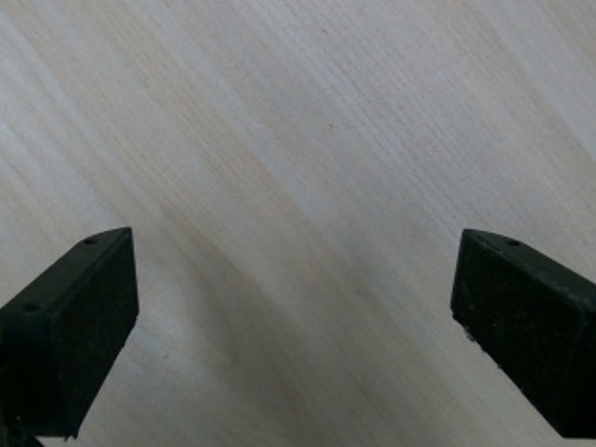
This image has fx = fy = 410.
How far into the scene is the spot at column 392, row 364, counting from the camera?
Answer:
13.5 cm
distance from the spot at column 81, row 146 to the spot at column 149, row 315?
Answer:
5.6 cm
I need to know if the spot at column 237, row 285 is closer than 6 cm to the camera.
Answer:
no
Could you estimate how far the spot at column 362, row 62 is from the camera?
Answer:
12.6 cm
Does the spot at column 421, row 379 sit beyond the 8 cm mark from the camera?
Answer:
yes
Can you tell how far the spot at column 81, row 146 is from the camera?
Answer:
11.7 cm
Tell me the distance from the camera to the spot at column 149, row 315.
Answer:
12.3 cm
